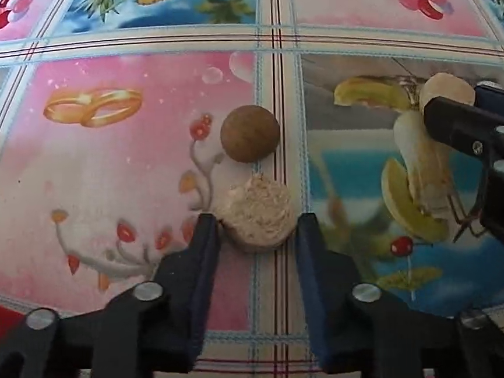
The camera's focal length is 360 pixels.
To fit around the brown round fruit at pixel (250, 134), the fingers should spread 22 mm.
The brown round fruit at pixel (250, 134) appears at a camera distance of 131 mm.
